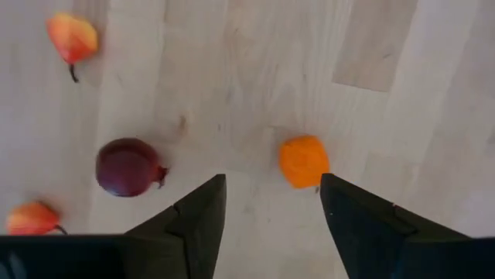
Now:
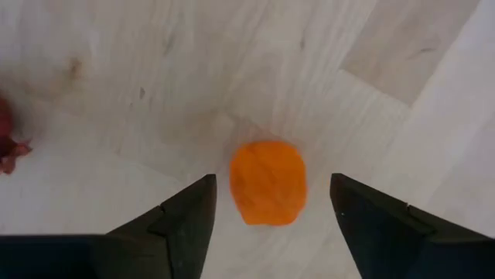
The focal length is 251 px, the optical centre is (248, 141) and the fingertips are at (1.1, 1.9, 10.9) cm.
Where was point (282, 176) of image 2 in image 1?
[310, 155]
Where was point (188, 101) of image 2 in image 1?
[245, 125]
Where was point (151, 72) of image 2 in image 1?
[222, 114]
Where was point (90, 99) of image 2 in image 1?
[193, 137]
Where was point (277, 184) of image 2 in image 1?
[307, 161]
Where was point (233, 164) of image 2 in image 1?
[279, 156]
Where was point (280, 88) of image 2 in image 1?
[297, 105]
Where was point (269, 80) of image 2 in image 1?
[289, 101]
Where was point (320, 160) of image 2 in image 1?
[334, 143]
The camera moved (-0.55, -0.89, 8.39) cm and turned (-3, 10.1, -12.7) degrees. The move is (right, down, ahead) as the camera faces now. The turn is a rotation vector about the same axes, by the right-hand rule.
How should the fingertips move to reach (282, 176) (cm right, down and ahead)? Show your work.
In image 1: (310, 155)
Lens distortion: small
With the camera's turn undone = (310, 155) rotated by (3, -10.1, 12.7) degrees = (262, 150)
Parallax in y = 150 - 176 = -26 px
Pixels from centre = 150 - 141 = 9 px
Depth = (focal length × move down - pixels from centre × move ahead) / parallax = (251 × (-0.89) - 9 × 8.39) / (-26) = (-223.39 - 75.51) / (-26) = -298.9 / (-26) = 11.5 cm
Right of the camera = (x - centre x) × depth / focal length = (282 - 248) × 11.5 / 251 = 1.6 cm
Down from the camera = (y - centre y) × depth / focal length = (176 - 141) × 11.5 / 251 = 1.6 cm
Offset = (right, down, depth) - fingertips = (1.6, 1.6, 11.5) - (1.1, 1.9, 10.9) = (0.5, -0.3, 0.6) cm
Between the fingers? maybe
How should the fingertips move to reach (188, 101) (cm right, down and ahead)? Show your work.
In image 1: (245, 125)
Lens distortion: small
With the camera's turn undone = (245, 125) rotated by (3, -10.1, 12.7) degrees = (206, 106)
Parallax in x = 206 - 188 = 18 px
Pixels from centre = 206 - 248 = -42 px
Depth = (focal length × move right - pixels from centre × move ahead) / parallax = (251 × (-0.55) - (-42) × 8.39) / 18 = (-138.05 - (-352.38)) / 18 = 214.33 / 18 = 11.9 cm
Right of the camera = (x - centre x) × depth / focal length = (188 - 248) × 11.9 / 251 = -2.8 cm
Down from the camera = (y - centre y) × depth / focal length = (101 - 141) × 11.9 / 251 = -1.9 cm
Offset = (right, down, depth) - fingertips = (-2.8, -1.9, 11.9) - (1.1, 1.9, 10.9) = (-3.9, -3.8, 1.0) cm
Between the fingers? no
